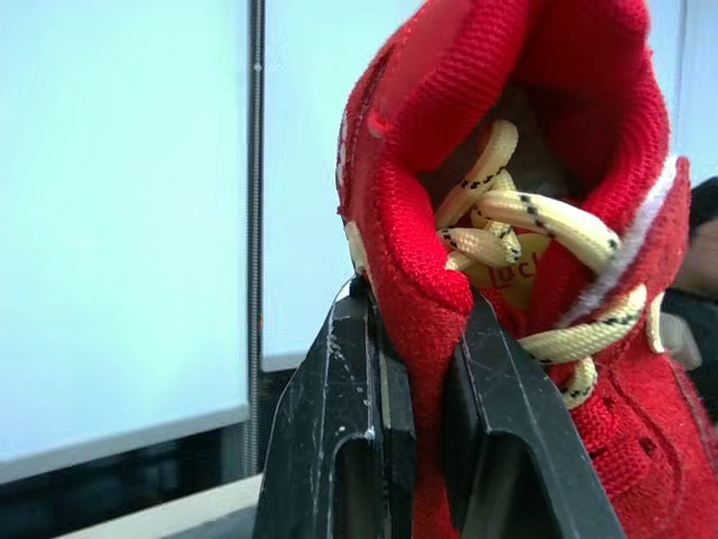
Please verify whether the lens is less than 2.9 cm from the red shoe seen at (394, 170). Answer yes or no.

no

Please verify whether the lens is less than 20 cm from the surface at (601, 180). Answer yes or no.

yes

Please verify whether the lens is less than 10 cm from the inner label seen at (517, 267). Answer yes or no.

yes

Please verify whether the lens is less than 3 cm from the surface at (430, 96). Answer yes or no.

no

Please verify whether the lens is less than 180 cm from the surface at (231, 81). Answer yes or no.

yes

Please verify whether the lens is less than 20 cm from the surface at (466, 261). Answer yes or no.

yes

